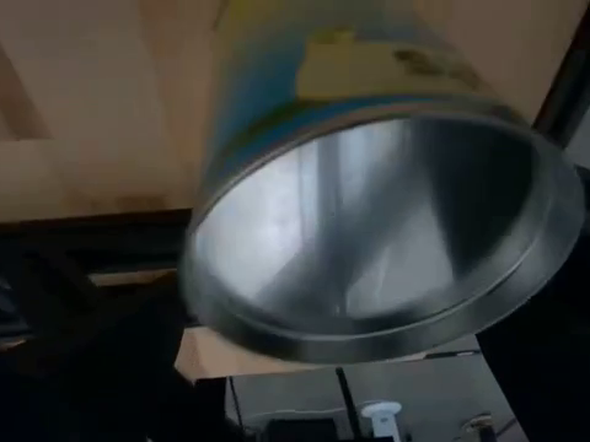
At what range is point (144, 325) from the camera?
0.267 feet

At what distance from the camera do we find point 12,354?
62mm

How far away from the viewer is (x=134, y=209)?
181mm

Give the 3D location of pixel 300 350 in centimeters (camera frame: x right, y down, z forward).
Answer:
(0.1, 2.8, 8.6)

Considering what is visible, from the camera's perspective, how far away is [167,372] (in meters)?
0.10

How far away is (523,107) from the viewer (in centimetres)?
16.2

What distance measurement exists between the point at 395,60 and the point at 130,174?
0.444ft

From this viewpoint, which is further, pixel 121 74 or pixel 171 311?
pixel 121 74

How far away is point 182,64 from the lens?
138 mm

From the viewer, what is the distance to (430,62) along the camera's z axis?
6.2 cm

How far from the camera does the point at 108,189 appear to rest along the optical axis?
0.17 meters

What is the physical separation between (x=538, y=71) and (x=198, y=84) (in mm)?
130

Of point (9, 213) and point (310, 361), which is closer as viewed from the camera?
point (310, 361)

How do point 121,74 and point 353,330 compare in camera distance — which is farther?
point 121,74

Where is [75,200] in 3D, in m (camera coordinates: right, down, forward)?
(-0.096, -0.009, 0.174)

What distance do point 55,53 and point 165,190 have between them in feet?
0.21
